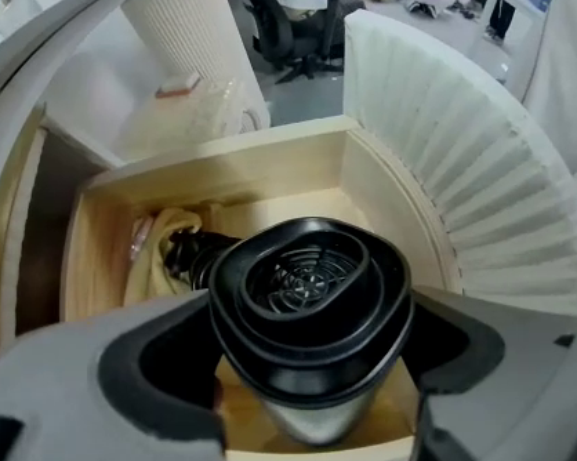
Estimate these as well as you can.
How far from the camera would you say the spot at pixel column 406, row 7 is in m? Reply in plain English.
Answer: The camera depth at the spot at pixel column 406, row 7 is 1.369 m.
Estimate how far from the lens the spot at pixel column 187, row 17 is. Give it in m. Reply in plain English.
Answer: Along the camera's viewing axis, the spot at pixel column 187, row 17 is 0.358 m out.
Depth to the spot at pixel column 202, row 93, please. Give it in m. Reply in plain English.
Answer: The estimated depth of the spot at pixel column 202, row 93 from the camera is 0.500 m.
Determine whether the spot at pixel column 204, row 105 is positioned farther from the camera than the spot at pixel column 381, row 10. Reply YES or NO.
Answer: NO
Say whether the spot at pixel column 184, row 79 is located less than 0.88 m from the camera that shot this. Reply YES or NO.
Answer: YES
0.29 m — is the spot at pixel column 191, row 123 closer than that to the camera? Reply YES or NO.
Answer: NO
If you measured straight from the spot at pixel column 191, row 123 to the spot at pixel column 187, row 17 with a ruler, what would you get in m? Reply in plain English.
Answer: The direct distance between the spot at pixel column 191, row 123 and the spot at pixel column 187, row 17 works out to 0.316 m.
